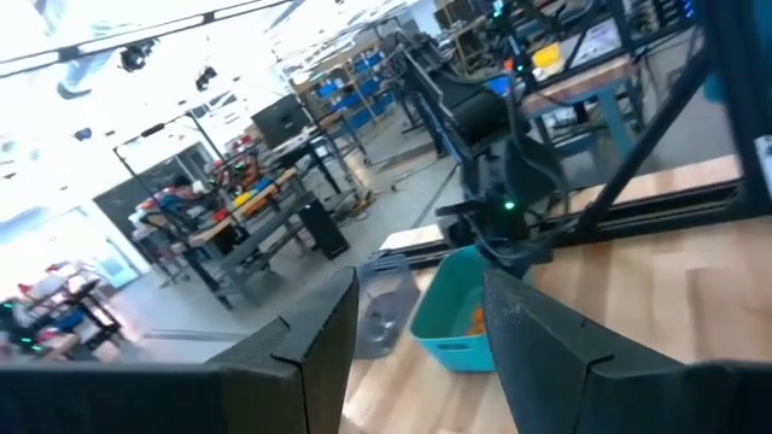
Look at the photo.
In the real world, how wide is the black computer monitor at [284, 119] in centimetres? Close to 53.4 cm.
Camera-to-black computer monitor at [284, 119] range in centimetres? It's about 449.3 cm away.
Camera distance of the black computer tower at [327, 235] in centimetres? The black computer tower at [327, 235] sits about 372.2 cm away.
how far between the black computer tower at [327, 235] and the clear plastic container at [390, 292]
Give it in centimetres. About 295.4 cm apart.
